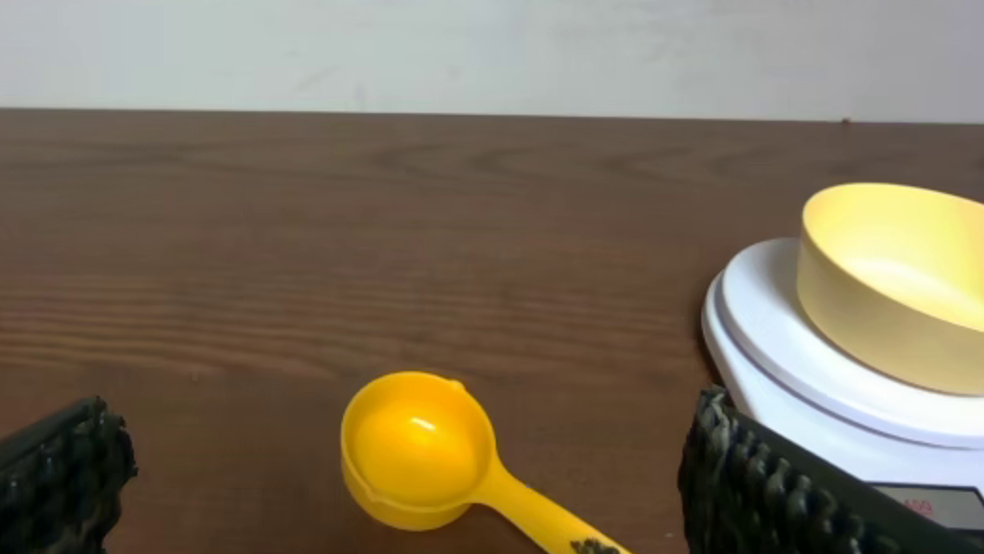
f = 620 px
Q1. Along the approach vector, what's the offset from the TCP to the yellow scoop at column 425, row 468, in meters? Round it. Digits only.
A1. 0.12

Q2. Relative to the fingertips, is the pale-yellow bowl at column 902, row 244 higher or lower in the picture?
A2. Higher

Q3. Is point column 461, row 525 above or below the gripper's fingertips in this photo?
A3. Below

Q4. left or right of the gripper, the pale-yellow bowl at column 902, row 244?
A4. right

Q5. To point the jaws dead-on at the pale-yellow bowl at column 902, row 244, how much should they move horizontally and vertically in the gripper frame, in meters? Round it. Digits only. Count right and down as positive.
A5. 0.26, 0.08

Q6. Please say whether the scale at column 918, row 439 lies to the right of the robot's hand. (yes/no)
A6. Yes

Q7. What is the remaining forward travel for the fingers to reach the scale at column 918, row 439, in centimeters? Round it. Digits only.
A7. 12

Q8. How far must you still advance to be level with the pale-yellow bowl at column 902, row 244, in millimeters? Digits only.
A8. 212

